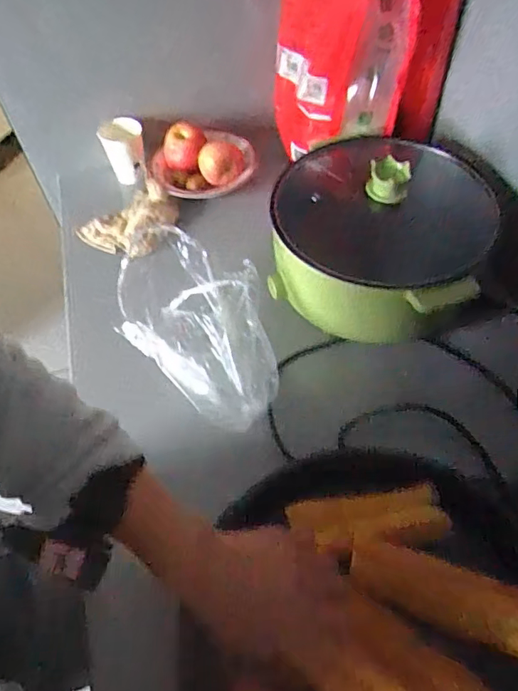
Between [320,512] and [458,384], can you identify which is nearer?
[320,512]

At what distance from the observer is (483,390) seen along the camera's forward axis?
2.178 feet

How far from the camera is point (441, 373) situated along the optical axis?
680 mm

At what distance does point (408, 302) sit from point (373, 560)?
0.869 feet

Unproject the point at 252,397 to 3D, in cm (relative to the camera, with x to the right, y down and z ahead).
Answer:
(-0.7, 5.9, 57.6)

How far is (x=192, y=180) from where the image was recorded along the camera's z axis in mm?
824

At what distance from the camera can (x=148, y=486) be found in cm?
34.4

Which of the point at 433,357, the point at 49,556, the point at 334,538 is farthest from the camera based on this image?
the point at 433,357

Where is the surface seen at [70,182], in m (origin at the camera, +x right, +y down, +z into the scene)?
(-0.349, -0.301, 0.927)

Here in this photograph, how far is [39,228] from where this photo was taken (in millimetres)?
2132

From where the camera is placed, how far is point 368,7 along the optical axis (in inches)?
24.64

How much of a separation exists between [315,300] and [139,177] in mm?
446

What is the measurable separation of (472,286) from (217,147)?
479mm

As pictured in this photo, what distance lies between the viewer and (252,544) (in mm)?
361

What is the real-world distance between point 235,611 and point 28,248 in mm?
2127

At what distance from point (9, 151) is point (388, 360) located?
2149 mm

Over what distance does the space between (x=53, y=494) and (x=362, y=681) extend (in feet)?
0.848

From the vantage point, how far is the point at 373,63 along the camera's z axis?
2.231 feet

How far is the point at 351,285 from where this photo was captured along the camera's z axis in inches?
21.14

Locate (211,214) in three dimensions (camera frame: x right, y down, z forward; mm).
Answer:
(-77, -212, 814)

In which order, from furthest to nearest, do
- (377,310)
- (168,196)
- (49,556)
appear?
1. (168,196)
2. (377,310)
3. (49,556)

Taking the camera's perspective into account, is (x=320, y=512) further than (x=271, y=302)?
No
